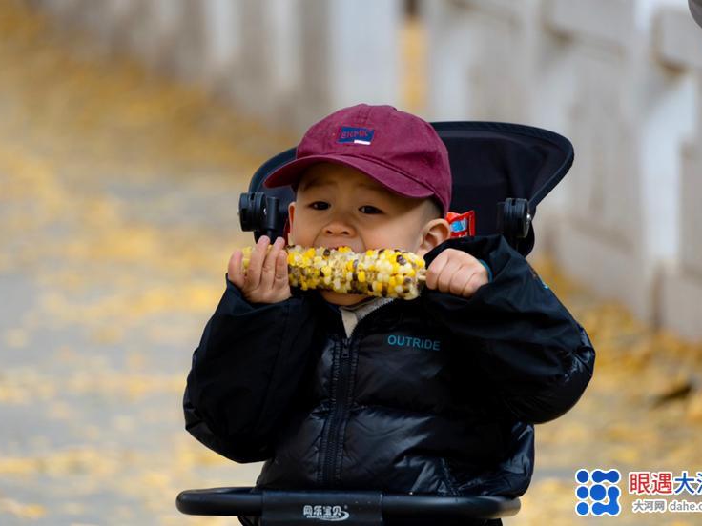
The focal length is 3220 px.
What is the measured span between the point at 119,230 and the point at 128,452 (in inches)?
418

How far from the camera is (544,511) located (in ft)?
40.0

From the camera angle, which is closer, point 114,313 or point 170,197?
point 114,313

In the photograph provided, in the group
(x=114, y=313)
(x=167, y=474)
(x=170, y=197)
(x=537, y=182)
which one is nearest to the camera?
(x=537, y=182)

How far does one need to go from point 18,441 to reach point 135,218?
448 inches

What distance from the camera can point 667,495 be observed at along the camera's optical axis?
12.5 meters

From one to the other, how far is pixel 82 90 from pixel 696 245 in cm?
2134

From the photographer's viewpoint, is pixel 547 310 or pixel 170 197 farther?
pixel 170 197

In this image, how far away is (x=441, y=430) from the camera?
6.86 metres

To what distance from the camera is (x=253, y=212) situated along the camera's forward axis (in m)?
7.31

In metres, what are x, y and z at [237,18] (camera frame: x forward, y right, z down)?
(33.87, -1.20, -2.57)

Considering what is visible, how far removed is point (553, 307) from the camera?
6.58 meters

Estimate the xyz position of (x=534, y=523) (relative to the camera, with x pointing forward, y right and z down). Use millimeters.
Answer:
(11916, 679, 964)

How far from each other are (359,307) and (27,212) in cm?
1900

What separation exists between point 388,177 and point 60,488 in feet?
20.9

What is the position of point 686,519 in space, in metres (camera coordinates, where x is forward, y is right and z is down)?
(11.70, 1.22, 0.93)

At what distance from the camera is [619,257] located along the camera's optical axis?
18.1 meters

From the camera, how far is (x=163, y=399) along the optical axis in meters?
16.0

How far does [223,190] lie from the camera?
2822cm

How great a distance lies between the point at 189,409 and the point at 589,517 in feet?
16.6

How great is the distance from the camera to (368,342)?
273 inches

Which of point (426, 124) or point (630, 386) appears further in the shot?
point (630, 386)

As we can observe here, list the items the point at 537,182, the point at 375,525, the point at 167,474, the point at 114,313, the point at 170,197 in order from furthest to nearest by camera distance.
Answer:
the point at 170,197
the point at 114,313
the point at 167,474
the point at 537,182
the point at 375,525
